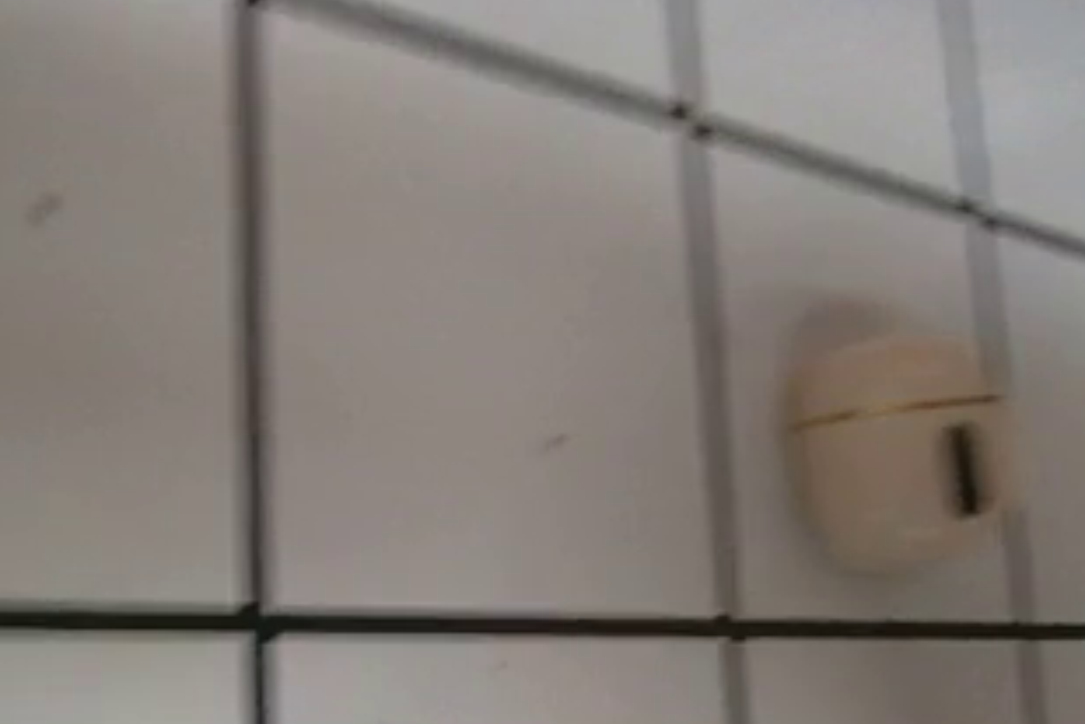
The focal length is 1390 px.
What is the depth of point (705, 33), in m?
0.280
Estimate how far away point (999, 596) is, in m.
0.312
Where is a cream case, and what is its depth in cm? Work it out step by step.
Pixel: (901, 445)
Opposite edges: (883, 332), (915, 567)
Size in the image = sqrt((915 - 883)**2 + (567 - 332)**2) = 237 px
True size ~ 4.6 cm
Distance = focal length * true size / size in the image = 1390 * 4.6 / 237 = 27.0 cm
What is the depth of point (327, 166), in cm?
21.9
